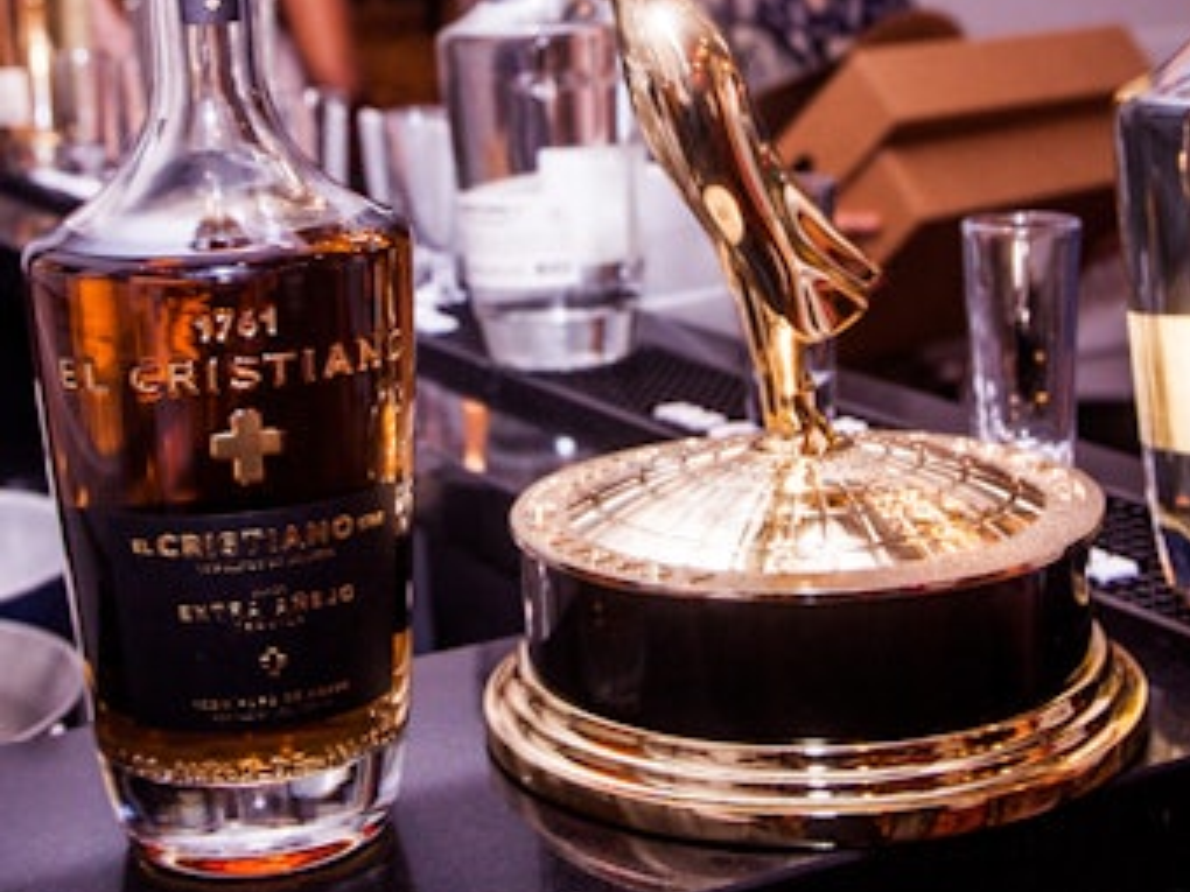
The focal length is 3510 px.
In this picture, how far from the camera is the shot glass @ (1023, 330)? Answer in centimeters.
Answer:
About 118.2 cm.
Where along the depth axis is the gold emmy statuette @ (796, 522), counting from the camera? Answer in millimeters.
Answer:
About 935 mm.
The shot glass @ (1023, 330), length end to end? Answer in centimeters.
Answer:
About 8.1 cm.
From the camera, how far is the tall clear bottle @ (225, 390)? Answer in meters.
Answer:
About 0.879 m.
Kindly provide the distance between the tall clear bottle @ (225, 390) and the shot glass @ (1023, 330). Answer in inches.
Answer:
About 14.9 in.
